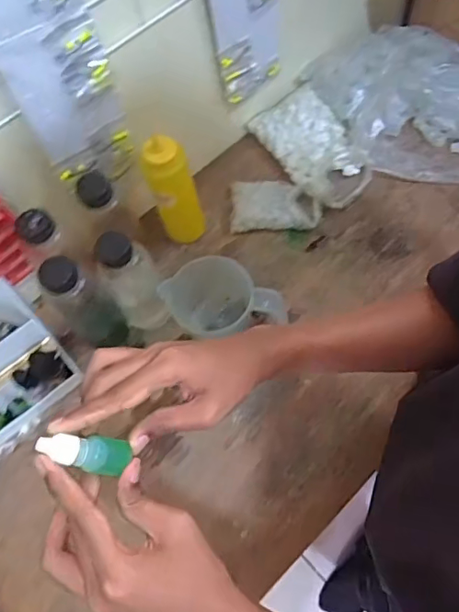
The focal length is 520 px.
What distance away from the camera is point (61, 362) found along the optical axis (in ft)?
2.245

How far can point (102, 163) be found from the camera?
0.635 meters

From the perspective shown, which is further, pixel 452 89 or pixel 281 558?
pixel 452 89

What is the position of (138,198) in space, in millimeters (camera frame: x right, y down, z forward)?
(-135, -162, 780)

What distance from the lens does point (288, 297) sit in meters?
0.733

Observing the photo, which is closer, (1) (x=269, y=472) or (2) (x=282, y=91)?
(1) (x=269, y=472)

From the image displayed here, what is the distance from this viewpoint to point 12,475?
0.692m

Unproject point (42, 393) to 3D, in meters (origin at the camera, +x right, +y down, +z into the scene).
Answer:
(-0.240, 0.112, 0.699)

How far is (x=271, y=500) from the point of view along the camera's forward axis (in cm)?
64.5

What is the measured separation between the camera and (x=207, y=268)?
65.9 centimetres

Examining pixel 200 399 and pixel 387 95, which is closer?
pixel 200 399

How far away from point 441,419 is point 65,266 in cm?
41.9

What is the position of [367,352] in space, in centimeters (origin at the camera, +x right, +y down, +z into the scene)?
(11.5, 3.8, 43.2)

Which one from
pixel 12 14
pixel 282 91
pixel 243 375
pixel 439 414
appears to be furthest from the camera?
pixel 282 91

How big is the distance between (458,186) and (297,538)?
0.539 meters

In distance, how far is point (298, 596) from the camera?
4.002ft

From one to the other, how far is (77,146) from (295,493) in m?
0.483

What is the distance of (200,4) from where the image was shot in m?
0.607

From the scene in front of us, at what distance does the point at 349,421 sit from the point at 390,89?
0.493 meters

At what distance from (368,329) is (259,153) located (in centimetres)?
46.1

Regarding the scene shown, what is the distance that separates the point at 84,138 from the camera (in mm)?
586

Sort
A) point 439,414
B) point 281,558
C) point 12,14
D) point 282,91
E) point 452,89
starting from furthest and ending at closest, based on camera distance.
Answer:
1. point 282,91
2. point 452,89
3. point 281,558
4. point 12,14
5. point 439,414
